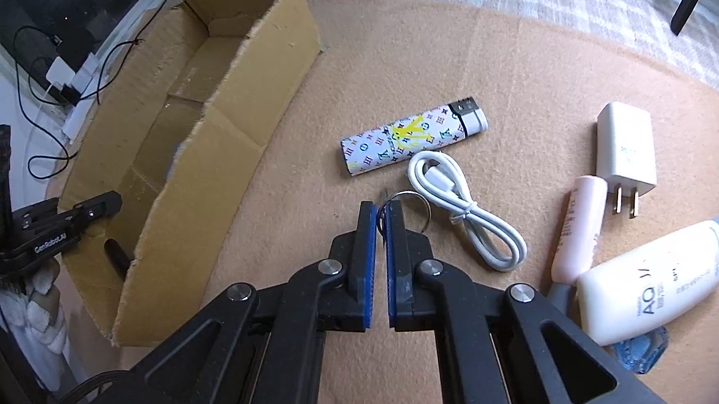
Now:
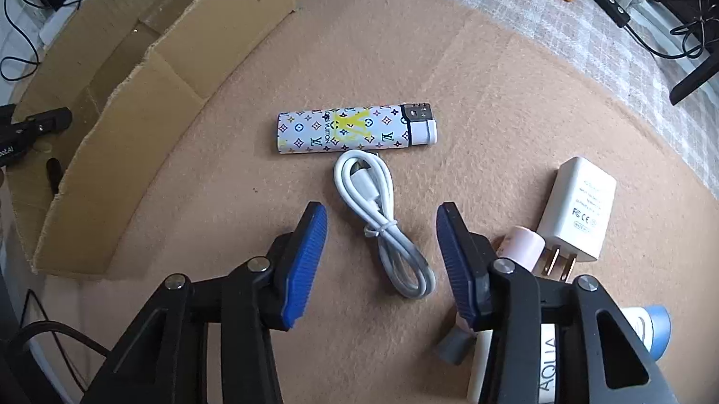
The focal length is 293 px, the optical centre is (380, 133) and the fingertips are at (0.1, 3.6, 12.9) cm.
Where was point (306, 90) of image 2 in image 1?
[357, 115]
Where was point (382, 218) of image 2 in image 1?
[463, 203]
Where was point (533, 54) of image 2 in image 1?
[543, 31]
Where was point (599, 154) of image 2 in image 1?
[627, 99]
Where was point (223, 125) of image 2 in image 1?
[286, 166]
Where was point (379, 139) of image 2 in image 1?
[438, 138]
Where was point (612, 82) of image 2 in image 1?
[617, 33]
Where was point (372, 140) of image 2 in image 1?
[433, 140]
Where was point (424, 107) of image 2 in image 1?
[468, 100]
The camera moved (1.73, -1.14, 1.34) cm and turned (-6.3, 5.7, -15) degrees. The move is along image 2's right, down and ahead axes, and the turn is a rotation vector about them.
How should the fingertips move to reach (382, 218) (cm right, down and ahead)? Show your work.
In image 1: (463, 203)
Lens distortion: small
Without the rotation = (463, 203) rotated by (6.3, -5.7, 15) degrees = (415, 183)
Disparity in y = 183 - 218 = -35 px
Pixels from centre = 183 - 133 = 50 px
Depth = (focal length × move down - pixels from centre × move ahead) / disparity = (293 × (-1.14) - 50 × 1.34) / (-35) = (-334.02 - 67) / (-35) = -401.02 / (-35) = 11.5 cm
Right of the camera = (x - centre x) × depth / focal length = (382 - 380) × 11.5 / 293 = 0.1 cm
Down from the camera = (y - centre y) × depth / focal length = (218 - 133) × 11.5 / 293 = 3.3 cm
Offset = (right, down, depth) - fingertips = (0.1, 3.3, 11.5) - (0.1, 3.6, 12.9) = (0.0, -0.3, -1.4) cm
Is that point where the fingertips would close? yes
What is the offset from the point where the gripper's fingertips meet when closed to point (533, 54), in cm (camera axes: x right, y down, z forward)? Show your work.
In image 1: (543, 31)
Lens distortion: significant, but it mostly cancels in the depth
Without the rotation = (543, 31) rotated by (6.3, -5.7, 15) degrees = (536, 42)
Disparity in y = 42 - 54 = -12 px
Pixels from centre = 42 - 133 = -91 px
Depth = (focal length × move down - pixels from centre × move ahead) / disparity = (293 × (-1.14) - (-91) × 1.34) / (-12) = (-334.02 - (-121.94)) / (-12) = -212.08 / (-12) = 17.7 cm
Right of the camera ≈ 10.5 cm
Down from the camera ≈ -5.5 cm
Offset = (right, down, depth) - fingertips = (10.5, -5.5, 17.7) - (0.1, 3.6, 12.9) = (10.4, -9.1, 4.8) cm
Is that point where the fingertips would close? no
